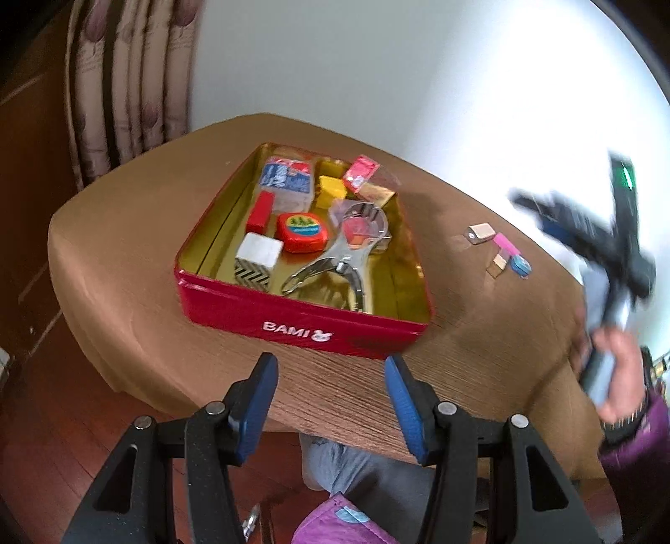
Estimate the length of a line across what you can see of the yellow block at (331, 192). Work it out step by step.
True size: about 3.2 cm
Edge pixels: (320, 191), (346, 195)
Size in pixels = sqrt((346 - 320)^2 + (195 - 191)^2) = 26 px
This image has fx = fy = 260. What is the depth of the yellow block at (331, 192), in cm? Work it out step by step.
Distance from the camera = focal length * true size / size in pixels = 260 * 3.2 / 26 = 32.0 cm
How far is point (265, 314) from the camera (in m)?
0.164
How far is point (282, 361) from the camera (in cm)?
18.6
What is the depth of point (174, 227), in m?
0.238
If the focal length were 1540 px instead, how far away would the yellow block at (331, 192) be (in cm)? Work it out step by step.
Distance from the camera = focal length * true size / size in pixels = 1540 * 3.2 / 26 = 189.5 cm
